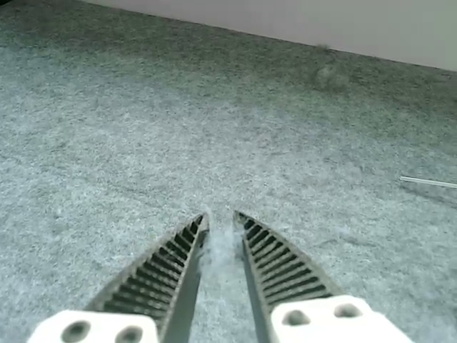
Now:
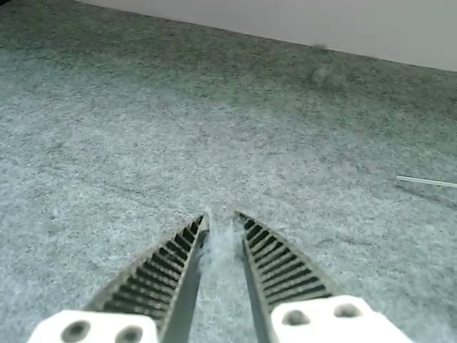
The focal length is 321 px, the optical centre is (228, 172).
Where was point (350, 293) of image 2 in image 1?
[353, 294]
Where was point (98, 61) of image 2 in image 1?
[101, 60]
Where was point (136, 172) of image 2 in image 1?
[140, 172]
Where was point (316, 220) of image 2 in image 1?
[320, 220]
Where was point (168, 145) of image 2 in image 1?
[171, 145]
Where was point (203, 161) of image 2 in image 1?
[206, 161]
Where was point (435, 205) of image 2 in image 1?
[439, 206]
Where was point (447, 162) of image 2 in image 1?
[451, 163]
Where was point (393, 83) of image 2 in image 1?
[396, 83]
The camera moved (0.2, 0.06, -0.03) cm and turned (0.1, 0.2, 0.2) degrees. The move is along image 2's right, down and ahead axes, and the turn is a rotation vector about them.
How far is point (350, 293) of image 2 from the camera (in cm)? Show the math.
In image 1: (353, 294)
Lens distortion: small
Corrected for the turn = (353, 294) rotated by (-0.1, -0.2, -0.2) degrees = (352, 294)
Shift in x = 352 - 350 = 2 px, too small to triangulate
Depth ≈ 20.1 cm
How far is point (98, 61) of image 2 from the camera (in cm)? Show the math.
In image 1: (101, 60)
Lens distortion: small
Corrected for the turn = (101, 60) rotated by (-0.1, -0.2, -0.2) degrees = (99, 61)
Shift in x = 99 - 98 = 1 px, too small to triangulate
Depth ≈ 37.2 cm
